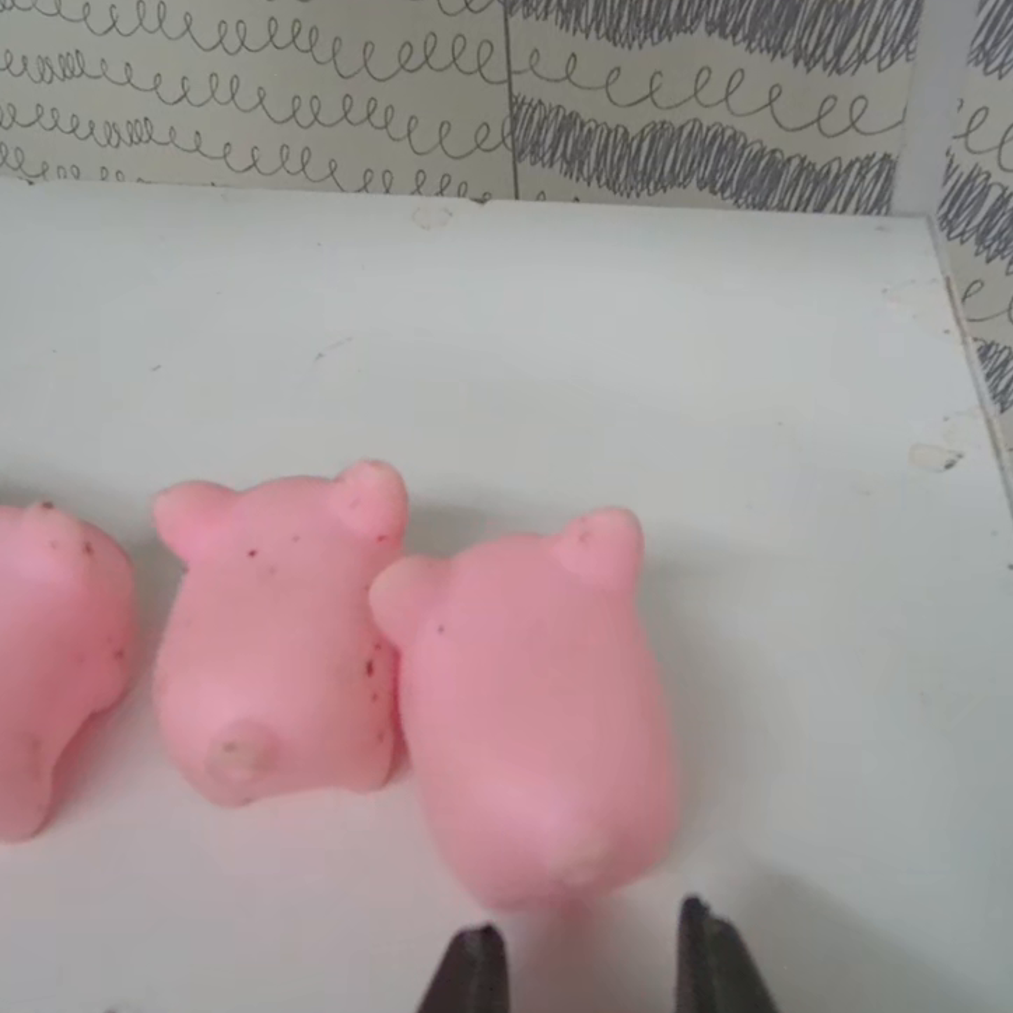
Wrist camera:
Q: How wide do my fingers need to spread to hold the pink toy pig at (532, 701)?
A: 2.9 cm
